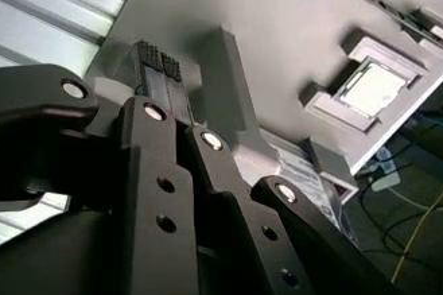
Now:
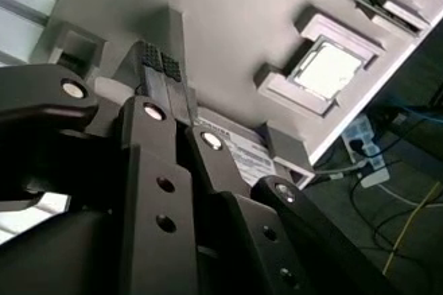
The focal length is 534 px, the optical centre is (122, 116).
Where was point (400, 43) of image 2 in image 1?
[442, 64]
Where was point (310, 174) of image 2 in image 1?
[353, 188]
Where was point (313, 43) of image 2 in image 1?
[359, 64]
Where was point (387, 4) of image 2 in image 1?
[434, 29]
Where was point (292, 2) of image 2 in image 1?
[340, 25]
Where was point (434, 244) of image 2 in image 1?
out of view
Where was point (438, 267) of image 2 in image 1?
out of view
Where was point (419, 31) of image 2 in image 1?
out of view
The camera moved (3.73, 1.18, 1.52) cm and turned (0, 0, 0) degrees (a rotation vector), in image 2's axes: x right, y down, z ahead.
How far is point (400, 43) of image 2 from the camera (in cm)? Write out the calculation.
Same point in image 1: (442, 64)
Lens distortion: small
Without the rotation = (442, 64) rotated by (0, 0, 0) degrees = (442, 64)
Disparity in x = 442 - 400 = 42 px
Pixels from centre = 442 - 122 = 320 px
Depth = (focal length × move right - pixels from centre × move ahead) / disparity = (534 × 3.73 - 320 × 1.52) / 42 = (1991.82 - 486.4) / 42 = 1505.42 / 42 = 35.8 cm
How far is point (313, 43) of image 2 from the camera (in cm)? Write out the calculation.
Same point in image 1: (359, 64)
Lens distortion: small
Without the rotation = (359, 64) rotated by (0, 0, 0) degrees = (359, 64)
Disparity in x = 359 - 313 = 46 px
Pixels from centre = 359 - 122 = 237 px
Depth = (focal length × move right - pixels from centre × move ahead) / disparity = (534 × 3.73 - 237 × 1.52) / 46 = (1991.82 - 360.24) / 46 = 1631.58 / 46 = 35.5 cm
